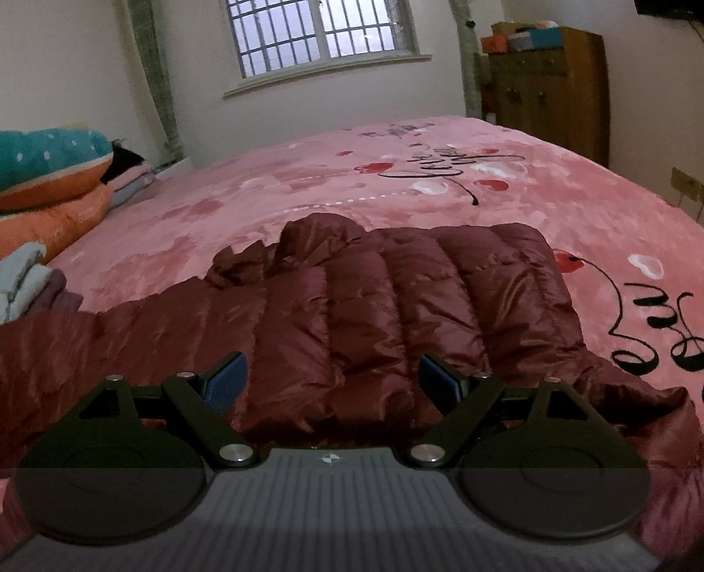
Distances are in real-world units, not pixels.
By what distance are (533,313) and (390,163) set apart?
544 millimetres

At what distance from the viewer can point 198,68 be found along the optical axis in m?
1.818

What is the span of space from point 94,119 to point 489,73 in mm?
2611

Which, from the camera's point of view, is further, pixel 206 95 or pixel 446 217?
pixel 206 95

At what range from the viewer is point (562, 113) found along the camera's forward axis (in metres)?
1.150

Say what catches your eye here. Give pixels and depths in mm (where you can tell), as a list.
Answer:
- dark maroon quilted puffer jacket (396, 317): 199 mm
- barred window (320, 31)
- brown wooden cabinet (546, 88): 1186 mm

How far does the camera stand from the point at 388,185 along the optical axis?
528 mm

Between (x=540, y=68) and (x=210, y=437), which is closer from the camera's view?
(x=210, y=437)

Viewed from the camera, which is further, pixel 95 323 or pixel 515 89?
pixel 515 89

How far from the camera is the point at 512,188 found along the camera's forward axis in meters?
0.434

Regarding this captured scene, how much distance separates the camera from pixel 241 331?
0.217 meters

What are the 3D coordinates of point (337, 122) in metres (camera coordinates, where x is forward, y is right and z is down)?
(2.095, -0.085, -1.182)

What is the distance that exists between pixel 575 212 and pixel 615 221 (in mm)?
60

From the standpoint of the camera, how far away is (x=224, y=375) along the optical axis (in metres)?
0.107

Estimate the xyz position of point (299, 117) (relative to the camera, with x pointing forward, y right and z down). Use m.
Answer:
(2.069, -0.353, -1.220)

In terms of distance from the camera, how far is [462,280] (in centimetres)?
21.3

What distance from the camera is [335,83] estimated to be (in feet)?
6.380

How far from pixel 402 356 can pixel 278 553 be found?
147 millimetres
